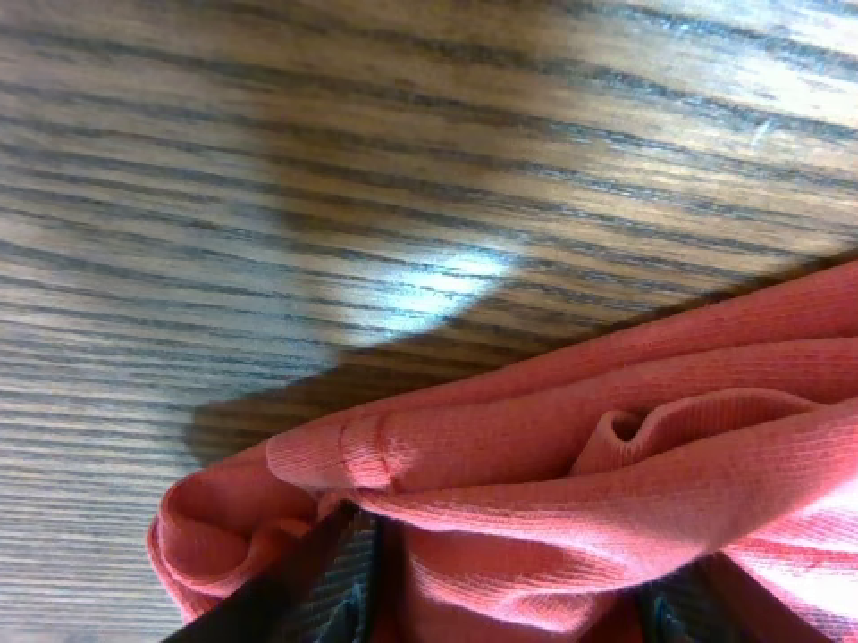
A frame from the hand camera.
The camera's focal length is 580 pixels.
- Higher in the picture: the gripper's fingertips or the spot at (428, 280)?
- the spot at (428, 280)
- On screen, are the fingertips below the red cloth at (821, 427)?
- yes
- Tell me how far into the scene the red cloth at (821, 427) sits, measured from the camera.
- 62 millimetres
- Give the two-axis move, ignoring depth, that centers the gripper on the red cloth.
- right by 34 millimetres, up by 35 millimetres
